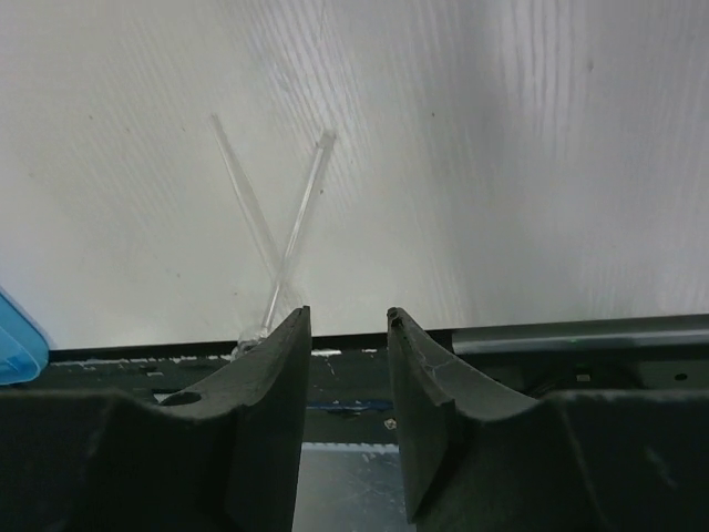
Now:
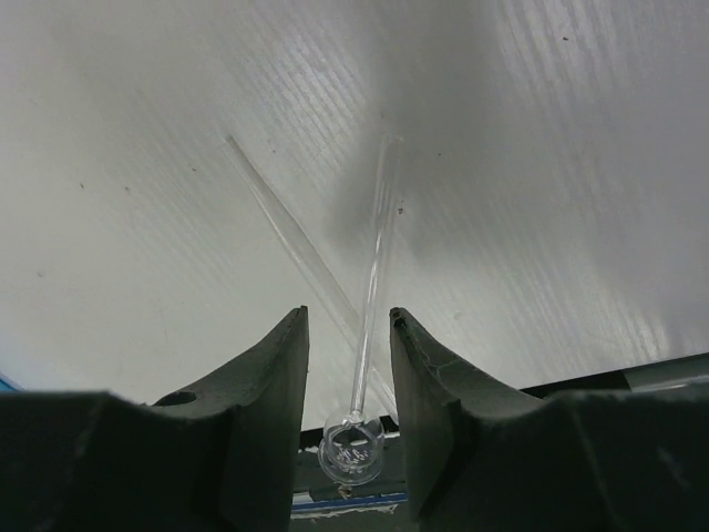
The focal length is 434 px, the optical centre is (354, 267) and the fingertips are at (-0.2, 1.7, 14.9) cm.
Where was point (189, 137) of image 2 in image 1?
[185, 107]
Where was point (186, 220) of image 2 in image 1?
[168, 161]
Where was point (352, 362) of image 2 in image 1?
[269, 292]
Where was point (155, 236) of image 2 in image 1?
[140, 167]
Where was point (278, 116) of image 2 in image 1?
[252, 110]
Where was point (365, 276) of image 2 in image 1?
[289, 230]
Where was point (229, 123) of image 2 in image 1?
[216, 105]
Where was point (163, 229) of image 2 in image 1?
[147, 164]
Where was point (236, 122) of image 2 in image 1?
[221, 105]
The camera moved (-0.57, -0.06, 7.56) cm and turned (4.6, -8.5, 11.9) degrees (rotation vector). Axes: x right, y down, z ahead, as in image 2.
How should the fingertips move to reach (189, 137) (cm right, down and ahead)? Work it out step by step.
In image 1: (185, 107)
Lens distortion: small
Corrected for the turn = (185, 107) rotated by (-4.6, 8.5, -11.9) degrees = (235, 181)
Parallax in x = 235 - 189 = 46 px
Pixels from centre = 235 - 354 = -119 px
Depth = (focal length × move right - pixels from centre × move ahead) / parallax = (434 × (-0.57) - (-119) × 7.56) / 46 = (-247.38 - (-899.64)) / 46 = 652.26 / 46 = 14.2 cm
Right of the camera = (x - centre x) × depth / focal length = (189 - 354) × 14.2 / 434 = -5.4 cm
Down from the camera = (y - centre y) × depth / focal length = (137 - 267) × 14.2 / 434 = -4.3 cm
From the fingertips = (right, down, depth) - fingertips = (-5.4, -4.3, 14.2) - (-0.2, 1.7, 14.9) = (-5.2, -6.0, -0.7) cm
Would the fingertips close on that exact spot? no
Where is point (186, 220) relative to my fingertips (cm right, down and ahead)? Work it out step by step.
In image 1: (168, 161)
Lens distortion: small
Corrected for the turn = (168, 161) rotated by (-4.6, 8.5, -11.9) degrees = (229, 233)
Parallax in x = 229 - 186 = 43 px
Pixels from centre = 229 - 354 = -125 px
Depth = (focal length × move right - pixels from centre × move ahead) / parallax = (434 × (-0.57) - (-125) × 7.56) / 43 = (-247.38 - (-945)) / 43 = 697.62 / 43 = 16.2 cm
Right of the camera = (x - centre x) × depth / focal length = (186 - 354) × 16.2 / 434 = -6.3 cm
Down from the camera = (y - centre y) × depth / focal length = (220 - 267) × 16.2 / 434 = -1.8 cm
From the fingertips = (right, down, depth) - fingertips = (-6.3, -1.8, 16.2) - (-0.2, 1.7, 14.9) = (-6.1, -3.5, 1.3) cm
Would the fingertips close on that exact spot? no
